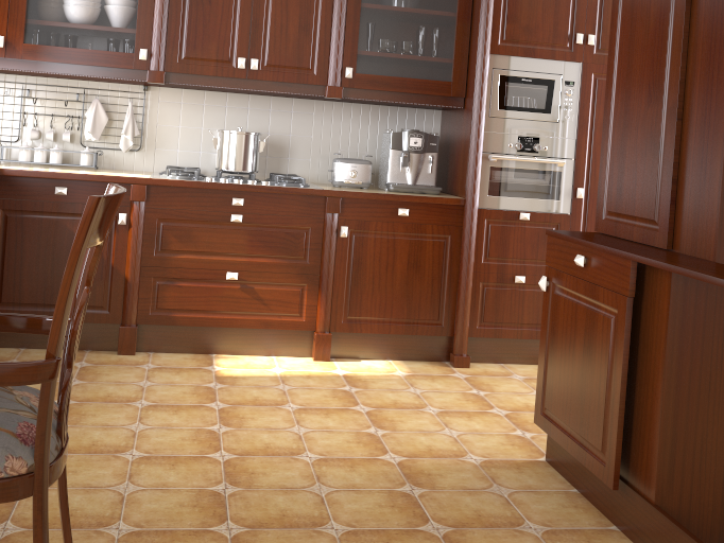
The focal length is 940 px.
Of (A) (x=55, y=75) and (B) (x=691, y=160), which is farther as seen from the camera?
(A) (x=55, y=75)

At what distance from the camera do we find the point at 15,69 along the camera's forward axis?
425cm

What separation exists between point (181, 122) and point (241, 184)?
28.8 inches

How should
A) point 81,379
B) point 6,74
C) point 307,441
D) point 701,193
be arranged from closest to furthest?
1. point 701,193
2. point 307,441
3. point 81,379
4. point 6,74

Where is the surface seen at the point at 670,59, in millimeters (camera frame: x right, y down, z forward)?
(931, -635, 2769)

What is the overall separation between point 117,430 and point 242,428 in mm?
431

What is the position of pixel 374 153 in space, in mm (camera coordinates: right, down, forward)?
(66, -640, 5053)

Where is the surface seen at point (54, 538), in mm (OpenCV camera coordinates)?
(-770, 661, 2467)

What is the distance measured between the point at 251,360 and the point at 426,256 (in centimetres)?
97

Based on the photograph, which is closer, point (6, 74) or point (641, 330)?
point (641, 330)

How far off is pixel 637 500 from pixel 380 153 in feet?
9.07

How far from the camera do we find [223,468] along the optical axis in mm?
3041

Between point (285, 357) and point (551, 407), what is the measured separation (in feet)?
5.55

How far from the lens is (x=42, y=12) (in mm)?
4219

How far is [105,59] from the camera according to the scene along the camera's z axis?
14.1 feet

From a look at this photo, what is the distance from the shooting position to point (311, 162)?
16.4 ft

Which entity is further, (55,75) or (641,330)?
(55,75)

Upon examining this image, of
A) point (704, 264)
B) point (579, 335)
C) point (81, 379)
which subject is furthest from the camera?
point (81, 379)

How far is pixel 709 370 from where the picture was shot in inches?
102

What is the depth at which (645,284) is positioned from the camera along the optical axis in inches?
105

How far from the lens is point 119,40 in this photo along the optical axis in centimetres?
430

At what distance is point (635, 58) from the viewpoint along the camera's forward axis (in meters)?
2.97

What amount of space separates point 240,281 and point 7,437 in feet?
9.76
